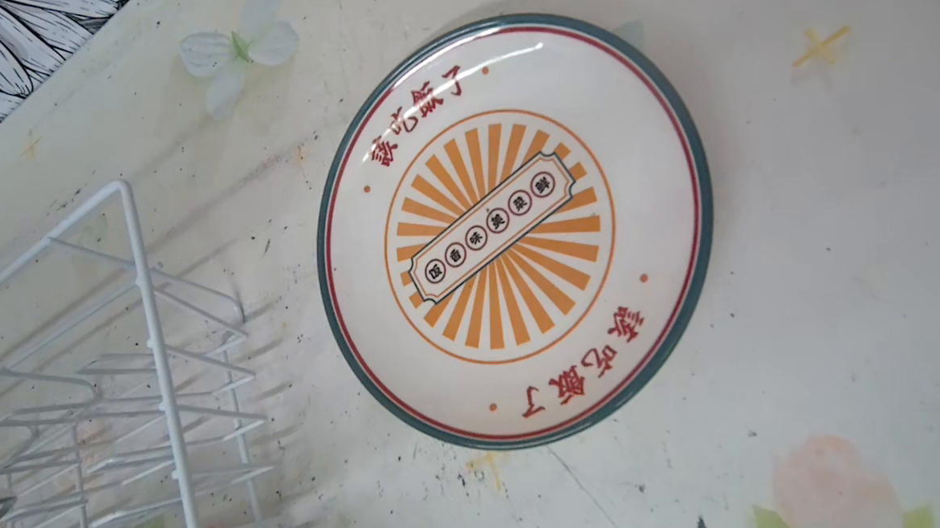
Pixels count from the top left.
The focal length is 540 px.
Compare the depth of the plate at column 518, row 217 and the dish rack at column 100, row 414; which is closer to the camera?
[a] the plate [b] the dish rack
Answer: [a]
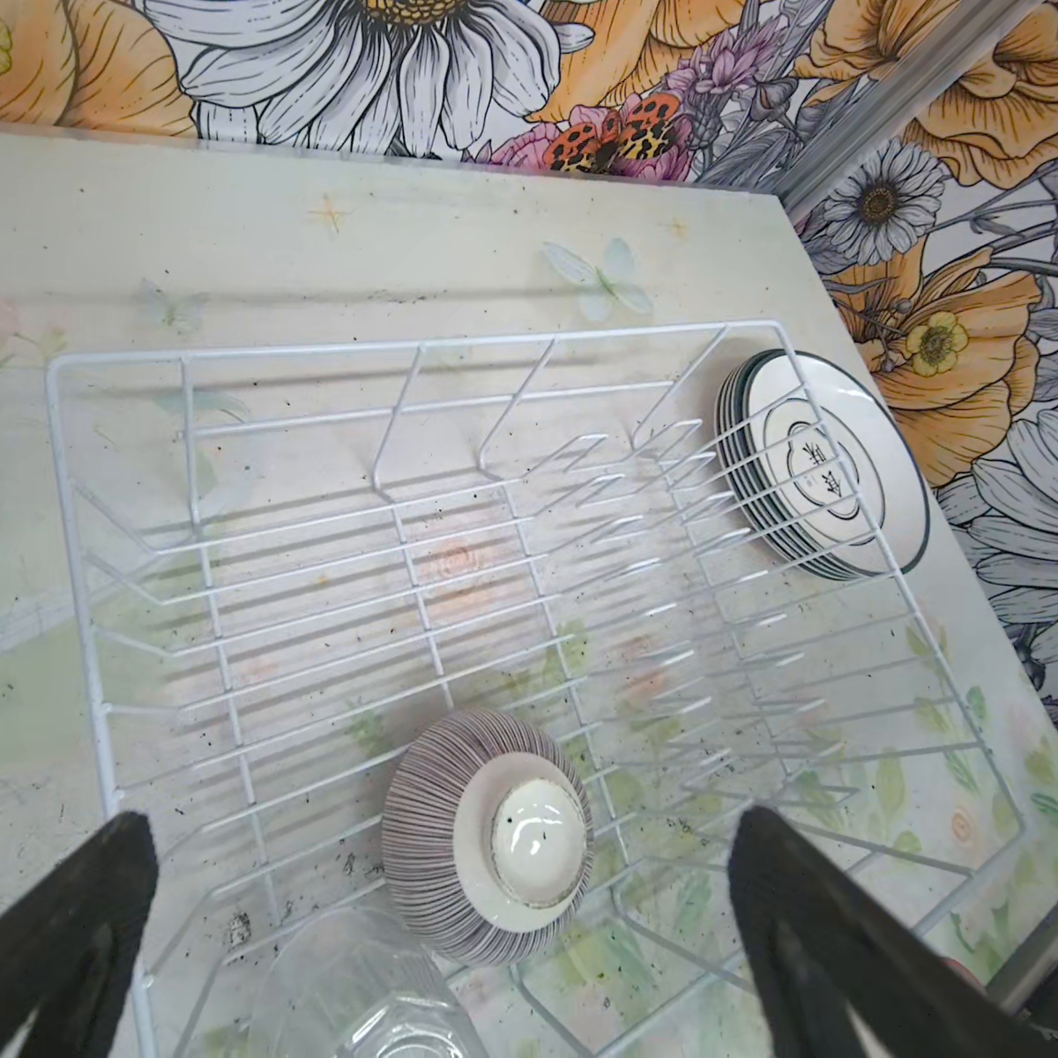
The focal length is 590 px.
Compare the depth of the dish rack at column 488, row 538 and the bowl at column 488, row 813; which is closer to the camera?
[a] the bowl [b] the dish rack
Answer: [a]
